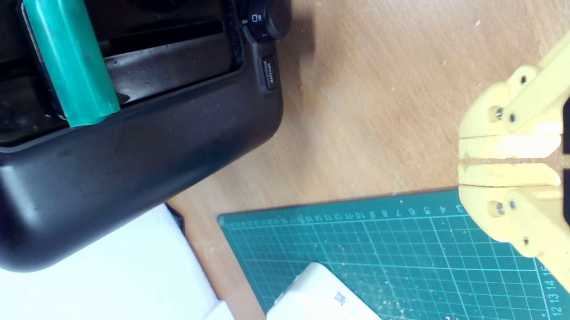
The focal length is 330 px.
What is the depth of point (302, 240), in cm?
44.8
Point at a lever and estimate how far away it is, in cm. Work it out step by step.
Location: (71, 62)
Edge pixels: (43, 67), (99, 48)
Size in the image = sqrt((99 - 43)**2 + (67 - 48)**2) = 59 px
Real size ~ 2.9 cm
Depth = focal length * real size / size in the image = 330 * 2.9 / 59 = 16.2 cm
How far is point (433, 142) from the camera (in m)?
0.291
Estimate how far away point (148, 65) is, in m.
0.208
